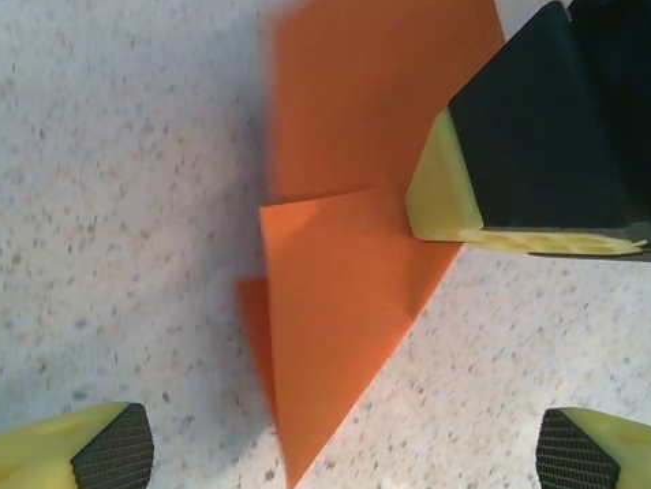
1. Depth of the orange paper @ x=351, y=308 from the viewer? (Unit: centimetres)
17.8 cm.
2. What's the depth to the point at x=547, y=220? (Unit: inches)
4.7 in.
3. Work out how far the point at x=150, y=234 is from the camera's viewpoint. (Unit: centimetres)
22.6 cm.
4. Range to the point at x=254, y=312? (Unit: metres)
0.225 m.
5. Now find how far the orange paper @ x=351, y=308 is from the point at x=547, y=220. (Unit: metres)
0.077 m.
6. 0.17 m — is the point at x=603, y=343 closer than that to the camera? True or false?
False.
